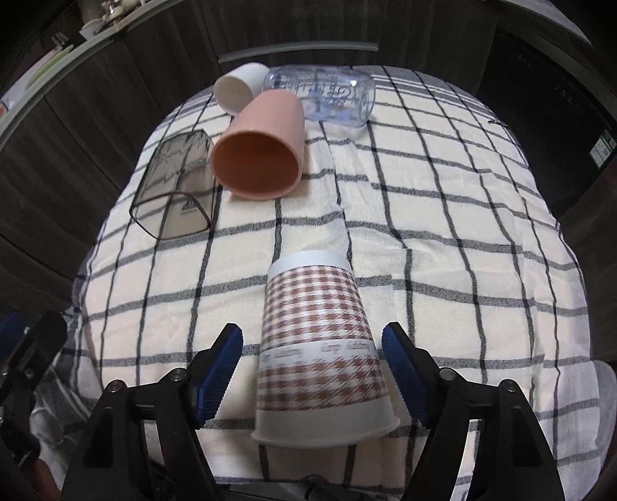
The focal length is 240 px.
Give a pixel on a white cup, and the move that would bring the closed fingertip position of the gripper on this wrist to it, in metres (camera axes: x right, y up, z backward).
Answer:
(239, 87), offset (-0.090, 0.256, -0.093)

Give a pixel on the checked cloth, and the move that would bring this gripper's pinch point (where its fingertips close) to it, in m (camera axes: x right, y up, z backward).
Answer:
(444,231), offset (0.110, 0.064, -0.048)

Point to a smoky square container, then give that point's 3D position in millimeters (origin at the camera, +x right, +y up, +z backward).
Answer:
[176,185], at (-106, 62, -157)

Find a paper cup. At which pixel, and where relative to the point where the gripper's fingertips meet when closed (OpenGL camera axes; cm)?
(318,343), offset (0.2, 0.4, 3.6)

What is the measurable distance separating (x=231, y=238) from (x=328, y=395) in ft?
0.493

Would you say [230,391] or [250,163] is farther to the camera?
[250,163]

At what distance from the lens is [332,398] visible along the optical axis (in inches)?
3.15

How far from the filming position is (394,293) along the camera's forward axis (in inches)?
6.30

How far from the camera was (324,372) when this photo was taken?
86mm

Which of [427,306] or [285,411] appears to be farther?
[427,306]

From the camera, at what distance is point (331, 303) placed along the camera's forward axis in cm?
10.7

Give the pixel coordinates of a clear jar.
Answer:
(328, 94)

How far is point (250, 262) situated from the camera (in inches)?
7.05

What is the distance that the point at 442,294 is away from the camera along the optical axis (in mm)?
156

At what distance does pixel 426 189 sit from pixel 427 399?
188 millimetres

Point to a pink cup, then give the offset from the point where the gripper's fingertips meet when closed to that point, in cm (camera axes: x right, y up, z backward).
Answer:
(258, 147), offset (-4.8, 14.2, -6.1)

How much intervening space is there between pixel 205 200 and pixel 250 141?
0.070 metres

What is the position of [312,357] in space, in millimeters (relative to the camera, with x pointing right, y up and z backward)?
(0, -37, -90)

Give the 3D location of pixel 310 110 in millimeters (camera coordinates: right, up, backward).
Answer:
(-2, 184, -240)

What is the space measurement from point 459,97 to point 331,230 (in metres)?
0.361

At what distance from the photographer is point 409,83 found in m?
0.286

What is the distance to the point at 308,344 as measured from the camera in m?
0.094

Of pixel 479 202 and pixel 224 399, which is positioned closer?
pixel 224 399
